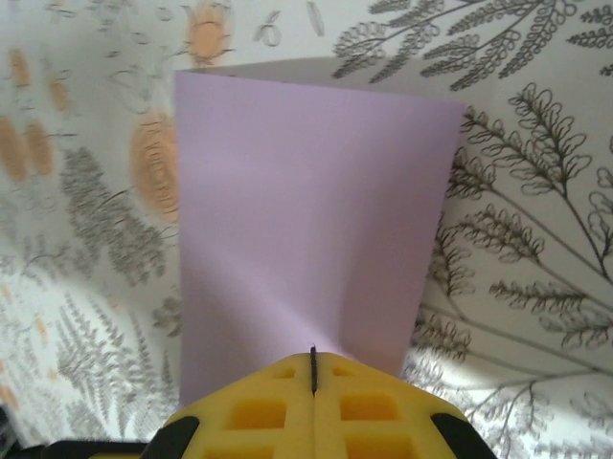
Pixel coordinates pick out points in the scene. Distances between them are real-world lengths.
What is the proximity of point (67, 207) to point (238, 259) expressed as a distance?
0.126 m

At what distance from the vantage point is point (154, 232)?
15.6 centimetres

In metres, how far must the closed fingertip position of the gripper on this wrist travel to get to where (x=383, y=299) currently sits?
0.026

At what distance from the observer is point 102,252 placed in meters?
0.187

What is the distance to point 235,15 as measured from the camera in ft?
0.346

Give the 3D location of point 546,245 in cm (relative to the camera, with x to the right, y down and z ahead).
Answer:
(4.9, 0.3, 7.7)

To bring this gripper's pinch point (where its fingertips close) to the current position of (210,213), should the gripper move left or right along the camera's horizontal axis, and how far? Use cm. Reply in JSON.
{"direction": "left", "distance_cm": 3.6}

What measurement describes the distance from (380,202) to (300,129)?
3.0 cm

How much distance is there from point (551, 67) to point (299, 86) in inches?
2.25

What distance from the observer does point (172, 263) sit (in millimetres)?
154

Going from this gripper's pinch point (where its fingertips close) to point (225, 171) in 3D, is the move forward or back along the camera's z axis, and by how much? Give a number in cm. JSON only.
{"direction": "forward", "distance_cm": 2.8}

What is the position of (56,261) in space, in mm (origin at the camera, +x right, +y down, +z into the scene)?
(-153, 20, 224)

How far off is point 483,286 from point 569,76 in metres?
0.046

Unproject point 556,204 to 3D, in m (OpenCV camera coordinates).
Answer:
(0.049, -0.005, 0.074)

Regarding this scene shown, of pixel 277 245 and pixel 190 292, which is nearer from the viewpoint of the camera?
pixel 277 245

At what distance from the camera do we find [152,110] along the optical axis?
136 millimetres

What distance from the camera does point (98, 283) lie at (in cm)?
19.9

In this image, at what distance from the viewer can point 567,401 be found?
0.082m

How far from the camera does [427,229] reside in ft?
0.291

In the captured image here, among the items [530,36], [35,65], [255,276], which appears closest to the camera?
[530,36]

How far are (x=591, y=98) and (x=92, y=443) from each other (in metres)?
0.163

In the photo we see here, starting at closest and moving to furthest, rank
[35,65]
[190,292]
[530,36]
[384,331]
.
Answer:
[530,36], [384,331], [190,292], [35,65]

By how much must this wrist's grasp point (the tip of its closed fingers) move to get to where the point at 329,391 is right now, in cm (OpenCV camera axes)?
(0.2, -0.5, -2.3)

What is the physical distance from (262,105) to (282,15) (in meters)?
0.024

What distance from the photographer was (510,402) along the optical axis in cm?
8.9

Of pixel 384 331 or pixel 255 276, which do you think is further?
pixel 255 276

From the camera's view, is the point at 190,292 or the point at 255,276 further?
the point at 190,292
